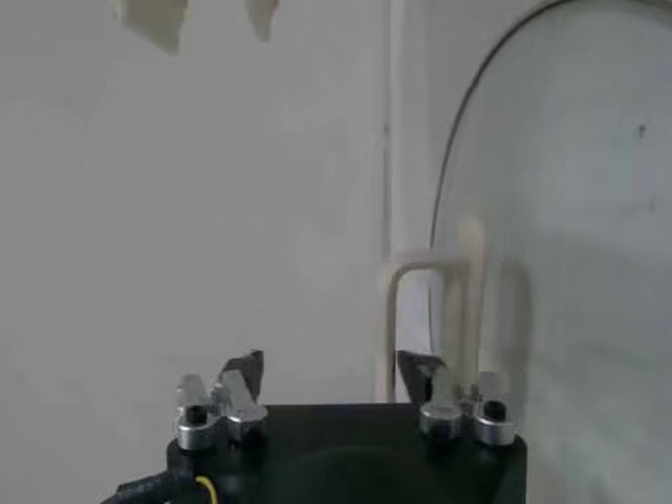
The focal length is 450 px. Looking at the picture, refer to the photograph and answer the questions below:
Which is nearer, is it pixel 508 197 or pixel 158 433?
pixel 508 197

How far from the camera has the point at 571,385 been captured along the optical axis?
0.182m

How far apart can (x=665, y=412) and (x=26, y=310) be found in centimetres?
65.4

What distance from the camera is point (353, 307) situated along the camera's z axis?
1.948ft

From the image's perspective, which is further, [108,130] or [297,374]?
[297,374]

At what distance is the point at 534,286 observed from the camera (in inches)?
8.24

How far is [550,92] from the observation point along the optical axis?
0.194m

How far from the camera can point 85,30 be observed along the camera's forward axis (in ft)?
1.655

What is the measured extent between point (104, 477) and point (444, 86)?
2.169 feet

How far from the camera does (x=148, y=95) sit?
0.526 m

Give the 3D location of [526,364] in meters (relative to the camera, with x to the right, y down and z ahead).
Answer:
(0.089, 0.053, 0.217)

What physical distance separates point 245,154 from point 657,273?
1.562 ft

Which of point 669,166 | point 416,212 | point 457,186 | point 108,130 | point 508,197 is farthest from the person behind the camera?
point 108,130

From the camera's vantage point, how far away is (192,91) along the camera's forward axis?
0.531 metres

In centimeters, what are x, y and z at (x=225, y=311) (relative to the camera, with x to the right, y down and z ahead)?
(-14.6, 7.8, 58.2)

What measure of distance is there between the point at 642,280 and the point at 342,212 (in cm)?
43.8

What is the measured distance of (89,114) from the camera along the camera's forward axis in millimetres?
521
